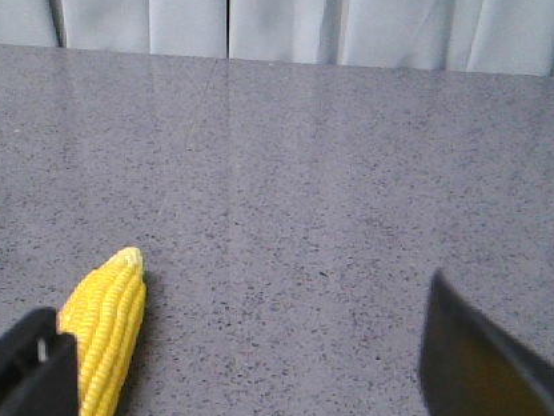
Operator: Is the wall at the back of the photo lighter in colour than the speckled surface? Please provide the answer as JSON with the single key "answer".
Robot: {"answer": "yes"}
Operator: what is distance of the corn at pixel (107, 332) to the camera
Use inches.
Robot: It's about 13.2 in away.
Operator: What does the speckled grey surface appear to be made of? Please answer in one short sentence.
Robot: The speckled surface appears to be made of stone or a stone-like material.
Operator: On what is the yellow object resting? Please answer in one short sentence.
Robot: The yellow object is resting on the grey speckled countertop.
